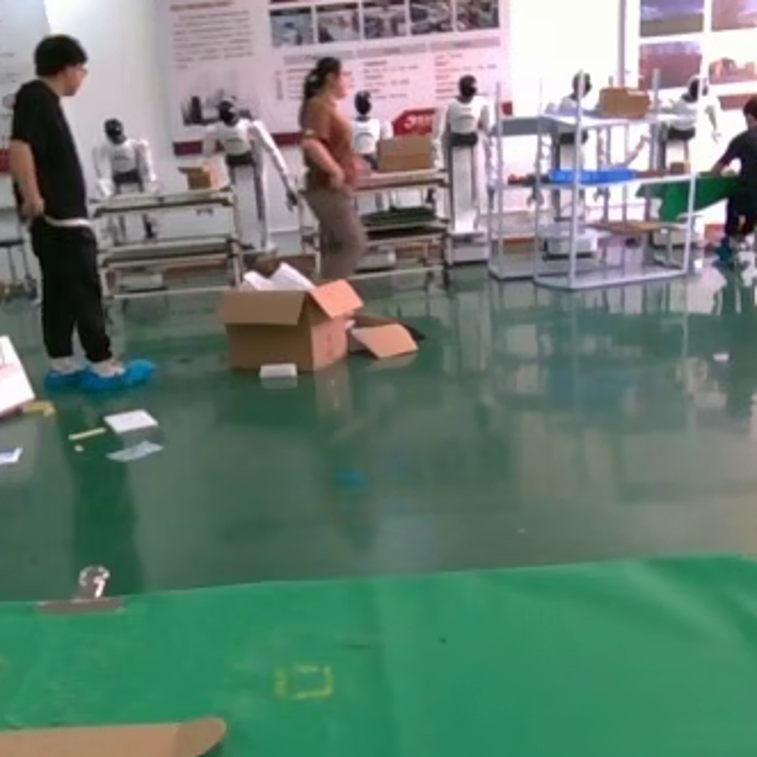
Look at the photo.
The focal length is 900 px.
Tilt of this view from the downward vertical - 76 degrees
